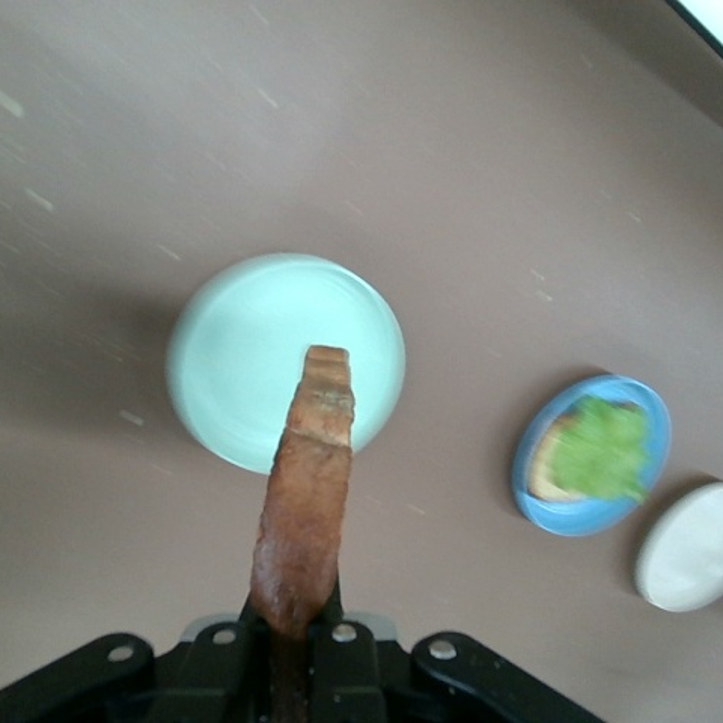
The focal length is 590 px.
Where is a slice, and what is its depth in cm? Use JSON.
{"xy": [308, 482], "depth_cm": 13.0}
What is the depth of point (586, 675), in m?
0.807
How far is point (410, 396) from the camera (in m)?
0.576
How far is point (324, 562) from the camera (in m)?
0.126
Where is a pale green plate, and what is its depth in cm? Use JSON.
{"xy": [241, 363], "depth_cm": 50.5}
